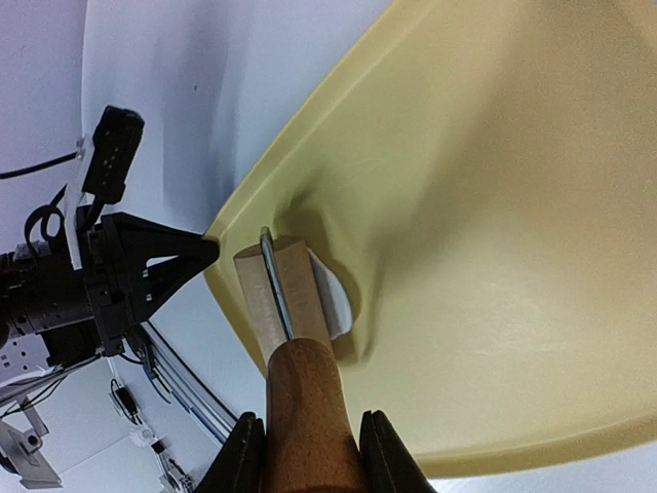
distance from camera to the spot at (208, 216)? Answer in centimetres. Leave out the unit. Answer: 24.2
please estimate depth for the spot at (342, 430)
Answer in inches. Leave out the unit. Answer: 3.1
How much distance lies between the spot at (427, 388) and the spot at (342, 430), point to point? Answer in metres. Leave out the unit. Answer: 0.109
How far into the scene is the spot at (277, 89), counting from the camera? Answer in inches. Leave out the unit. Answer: 6.6
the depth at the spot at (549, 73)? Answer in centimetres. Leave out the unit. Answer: 9.1
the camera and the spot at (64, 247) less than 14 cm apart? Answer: No
